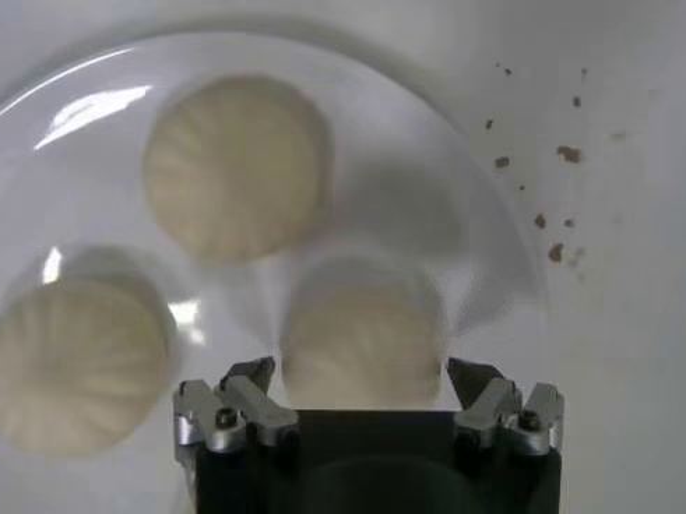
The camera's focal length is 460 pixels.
the point at (x=280, y=143) distance to camera (centimeters): 22
the point at (x=555, y=49) range from camera (centimeters): 25
the point at (x=182, y=289) depth value (centimeters): 23
depth reading for the point at (x=442, y=289) (centimeters): 24
distance camera to the point at (x=517, y=331) (centimeters): 25
the point at (x=577, y=478) observed depth (centimeters): 27
Euclidean distance the point at (x=555, y=49) to the point at (x=517, y=331) (centimeters): 15
depth at the point at (x=510, y=454) (centimeters): 15
